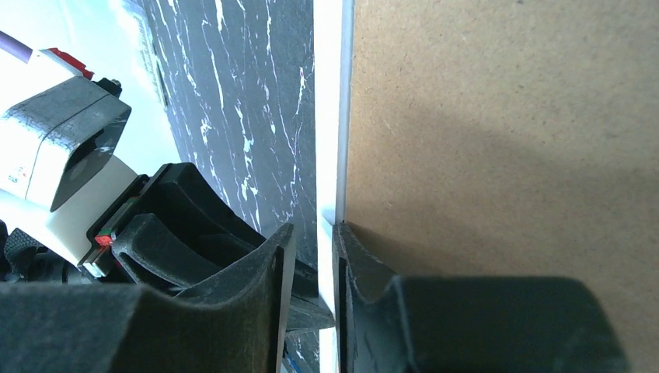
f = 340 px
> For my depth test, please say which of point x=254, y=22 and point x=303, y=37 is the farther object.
Point x=254, y=22.
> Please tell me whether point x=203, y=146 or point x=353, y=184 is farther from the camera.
Point x=203, y=146.
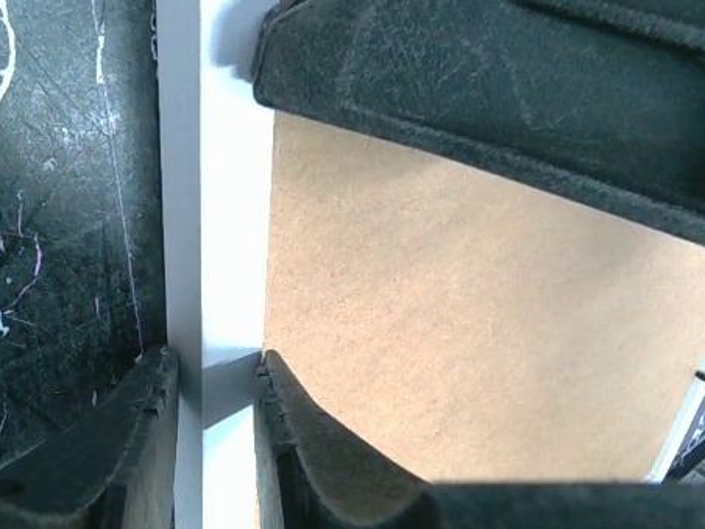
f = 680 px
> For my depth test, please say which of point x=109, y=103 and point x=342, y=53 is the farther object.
Point x=109, y=103.
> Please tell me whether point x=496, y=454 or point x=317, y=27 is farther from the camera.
Point x=496, y=454.
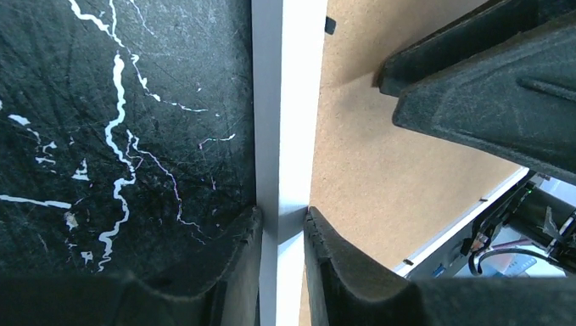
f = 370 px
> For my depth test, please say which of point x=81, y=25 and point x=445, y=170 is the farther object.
Point x=445, y=170.
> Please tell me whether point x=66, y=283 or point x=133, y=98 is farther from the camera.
Point x=133, y=98.
